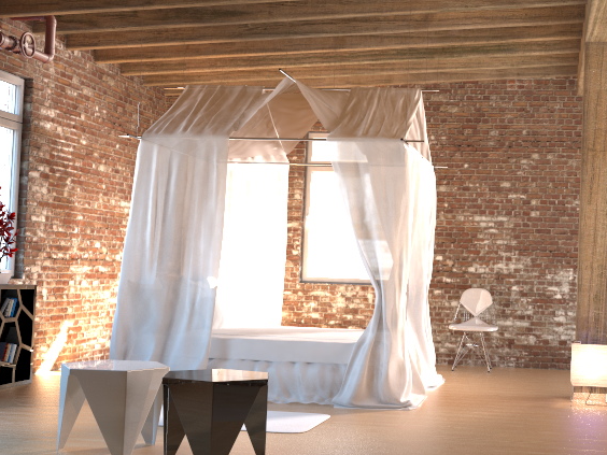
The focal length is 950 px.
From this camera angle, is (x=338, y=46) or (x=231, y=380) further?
(x=338, y=46)

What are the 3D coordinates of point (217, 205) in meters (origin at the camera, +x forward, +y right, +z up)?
(7.82, -0.68, 0.17)

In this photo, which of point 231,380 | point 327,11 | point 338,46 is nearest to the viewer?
point 231,380

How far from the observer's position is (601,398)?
25.7ft

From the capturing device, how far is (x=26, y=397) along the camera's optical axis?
7641mm

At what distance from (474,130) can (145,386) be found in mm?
6492

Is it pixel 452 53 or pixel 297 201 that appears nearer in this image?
pixel 452 53

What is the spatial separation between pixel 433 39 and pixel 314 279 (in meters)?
3.43

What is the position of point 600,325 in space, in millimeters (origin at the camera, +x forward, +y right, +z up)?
(7887, 2538, -841)

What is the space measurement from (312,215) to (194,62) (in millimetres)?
2270

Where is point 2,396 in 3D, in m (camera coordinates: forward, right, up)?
(7.68, -2.28, -1.30)

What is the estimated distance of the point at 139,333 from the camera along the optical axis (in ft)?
26.0

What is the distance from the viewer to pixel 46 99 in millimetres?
9217

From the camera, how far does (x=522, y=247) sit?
10.7 metres

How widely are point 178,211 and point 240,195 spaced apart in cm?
190

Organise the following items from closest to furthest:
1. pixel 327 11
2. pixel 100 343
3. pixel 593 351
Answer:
pixel 593 351
pixel 327 11
pixel 100 343

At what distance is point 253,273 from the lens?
9602mm

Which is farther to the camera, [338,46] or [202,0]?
[338,46]

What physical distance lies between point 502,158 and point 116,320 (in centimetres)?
497

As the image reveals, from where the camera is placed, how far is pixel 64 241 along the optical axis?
9.60 m

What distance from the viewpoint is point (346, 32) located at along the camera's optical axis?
8.83 meters

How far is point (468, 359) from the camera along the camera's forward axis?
10751 millimetres

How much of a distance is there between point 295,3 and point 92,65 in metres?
2.68
